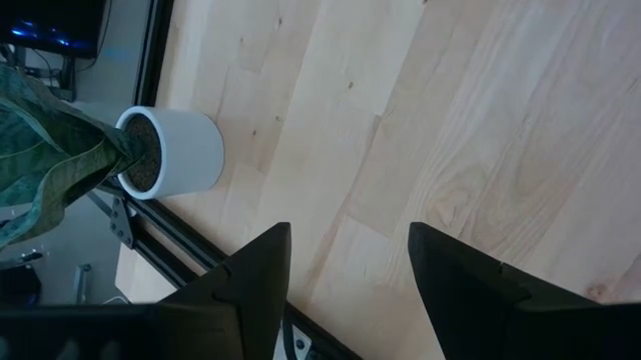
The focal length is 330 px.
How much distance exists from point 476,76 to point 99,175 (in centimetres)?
31.7

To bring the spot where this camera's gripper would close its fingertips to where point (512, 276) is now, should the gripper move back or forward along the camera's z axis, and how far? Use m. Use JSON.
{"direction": "back", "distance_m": 0.043}

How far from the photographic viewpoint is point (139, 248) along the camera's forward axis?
0.448 m

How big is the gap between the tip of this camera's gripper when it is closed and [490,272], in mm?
48

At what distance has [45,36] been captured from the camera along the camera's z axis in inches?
75.50

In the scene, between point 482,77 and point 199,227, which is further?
point 199,227

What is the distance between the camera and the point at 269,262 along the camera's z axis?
3.09 inches

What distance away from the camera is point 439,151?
25.0 centimetres

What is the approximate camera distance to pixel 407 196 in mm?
267

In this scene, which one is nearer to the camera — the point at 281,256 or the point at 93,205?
the point at 281,256

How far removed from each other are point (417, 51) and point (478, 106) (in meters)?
0.064

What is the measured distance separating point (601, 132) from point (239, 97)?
0.309 meters

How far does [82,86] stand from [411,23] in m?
2.765

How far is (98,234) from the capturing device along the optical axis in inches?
94.33

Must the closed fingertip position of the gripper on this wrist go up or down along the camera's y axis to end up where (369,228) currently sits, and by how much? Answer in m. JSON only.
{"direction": "down", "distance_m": 0.021}

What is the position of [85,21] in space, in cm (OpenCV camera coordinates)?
(-148.5, -101.2, 200.3)

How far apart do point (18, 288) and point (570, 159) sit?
3966 mm

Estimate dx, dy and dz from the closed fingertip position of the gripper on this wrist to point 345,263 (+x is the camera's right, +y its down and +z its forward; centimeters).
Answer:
(1.0, 5.6, 19.4)

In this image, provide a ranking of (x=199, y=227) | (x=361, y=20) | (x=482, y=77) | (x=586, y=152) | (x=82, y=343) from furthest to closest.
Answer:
(x=199, y=227) > (x=361, y=20) > (x=482, y=77) > (x=586, y=152) > (x=82, y=343)

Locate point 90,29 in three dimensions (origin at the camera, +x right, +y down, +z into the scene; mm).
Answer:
(-1481, -980, 2041)

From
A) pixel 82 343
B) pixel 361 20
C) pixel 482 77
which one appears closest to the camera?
pixel 82 343

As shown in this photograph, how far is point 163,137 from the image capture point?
12.06 inches

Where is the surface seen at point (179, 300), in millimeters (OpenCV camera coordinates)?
(-26, 21, 58)

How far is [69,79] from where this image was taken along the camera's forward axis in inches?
91.94

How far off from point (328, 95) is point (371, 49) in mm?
54

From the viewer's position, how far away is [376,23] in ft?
0.871

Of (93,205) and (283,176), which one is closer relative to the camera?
(283,176)
